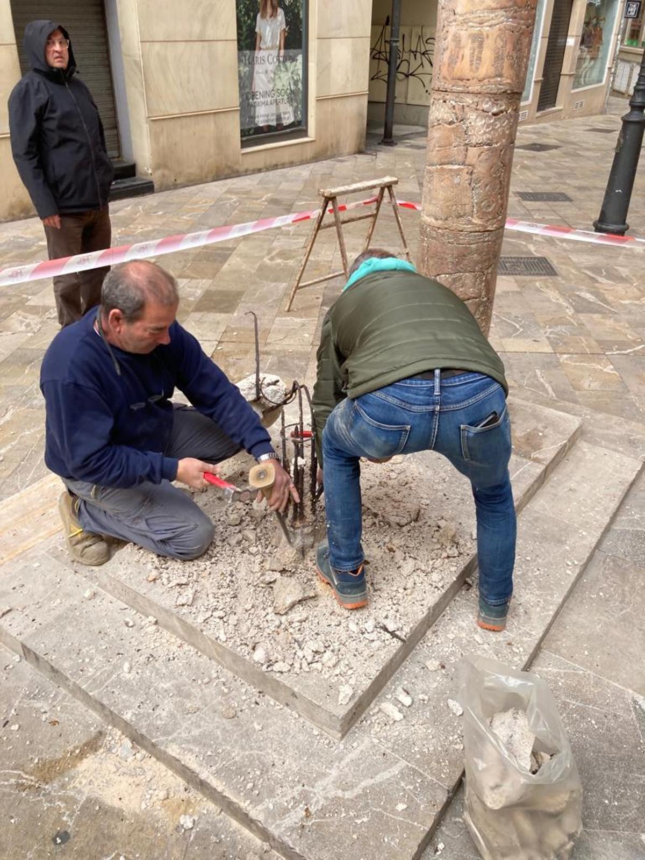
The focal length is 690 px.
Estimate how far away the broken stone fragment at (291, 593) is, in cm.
275.6
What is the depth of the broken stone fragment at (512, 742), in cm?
210.0
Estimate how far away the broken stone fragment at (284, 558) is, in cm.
292.0
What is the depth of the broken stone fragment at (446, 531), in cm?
311.1
